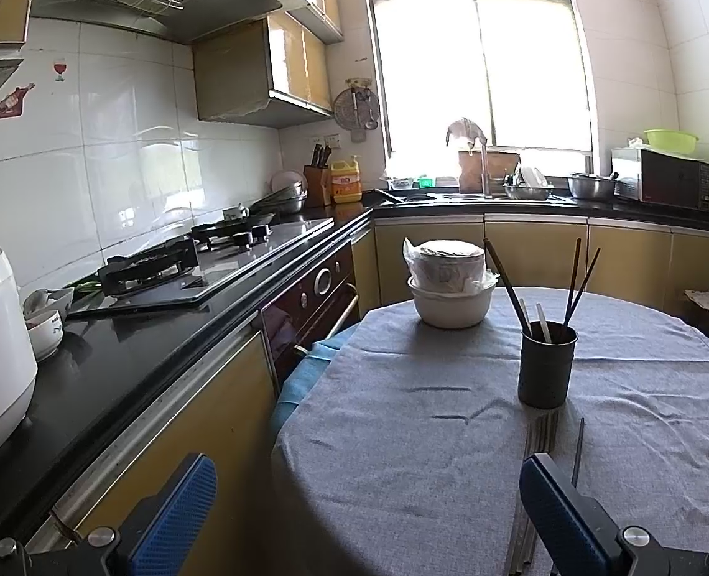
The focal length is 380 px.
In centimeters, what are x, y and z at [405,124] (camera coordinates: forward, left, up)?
(191.3, -26.1, 88.9)

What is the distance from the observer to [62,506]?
21.2cm

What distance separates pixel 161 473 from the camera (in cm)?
33.7

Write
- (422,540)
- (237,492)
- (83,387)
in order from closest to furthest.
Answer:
(422,540) → (83,387) → (237,492)

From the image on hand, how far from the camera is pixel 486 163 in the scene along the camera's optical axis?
5.579ft

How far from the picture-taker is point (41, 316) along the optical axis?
1.483 feet

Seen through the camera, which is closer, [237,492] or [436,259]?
[237,492]

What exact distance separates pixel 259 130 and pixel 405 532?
6.124ft

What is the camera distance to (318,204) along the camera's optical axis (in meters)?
1.911

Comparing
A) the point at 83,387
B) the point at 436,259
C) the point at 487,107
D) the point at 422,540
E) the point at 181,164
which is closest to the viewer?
the point at 422,540

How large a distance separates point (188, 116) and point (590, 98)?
6.260ft

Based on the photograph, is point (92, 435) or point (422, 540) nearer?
point (92, 435)

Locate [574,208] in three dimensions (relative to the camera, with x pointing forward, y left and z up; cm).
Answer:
(126.8, -82.9, 33.3)

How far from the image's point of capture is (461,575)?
9.93 inches

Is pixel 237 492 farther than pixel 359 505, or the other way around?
pixel 237 492

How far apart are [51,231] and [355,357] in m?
0.783

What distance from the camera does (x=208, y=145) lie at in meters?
1.371

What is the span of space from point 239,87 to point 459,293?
3.617 feet

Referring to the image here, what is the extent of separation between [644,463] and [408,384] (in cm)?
36.5

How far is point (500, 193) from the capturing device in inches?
67.06

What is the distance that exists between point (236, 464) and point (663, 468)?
569mm

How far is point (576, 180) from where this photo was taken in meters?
1.568

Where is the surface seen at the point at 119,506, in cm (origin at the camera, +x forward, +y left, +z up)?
(27.1, 23.1, -19.8)
